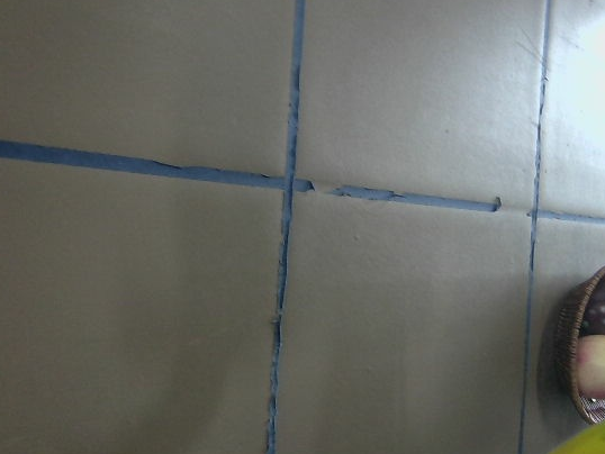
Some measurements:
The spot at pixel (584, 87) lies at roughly 73.8 cm from the camera.
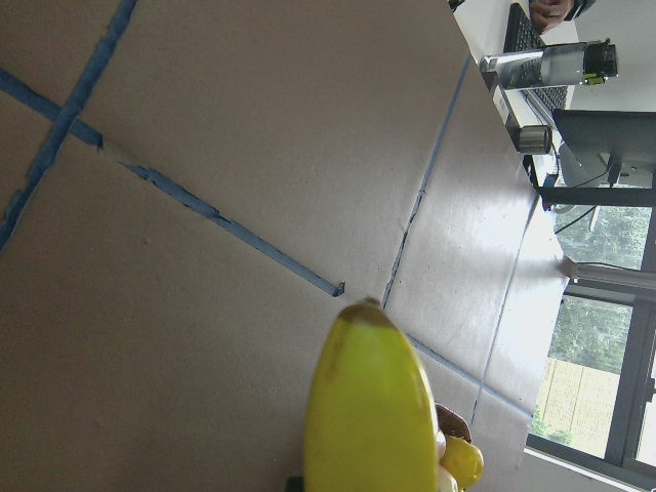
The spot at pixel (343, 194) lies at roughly 49.3 cm from the camera.
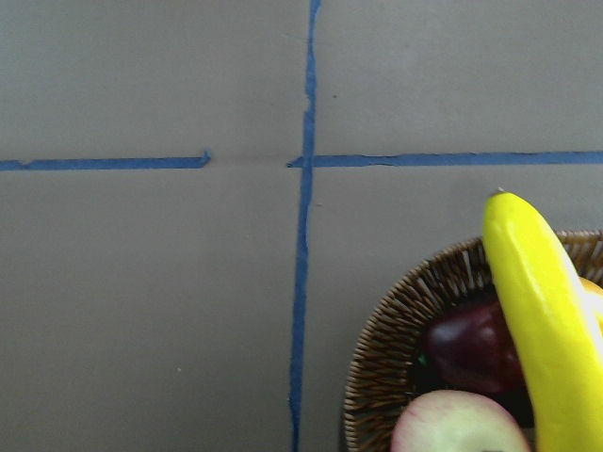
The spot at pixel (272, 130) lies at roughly 37.5 cm from the camera.
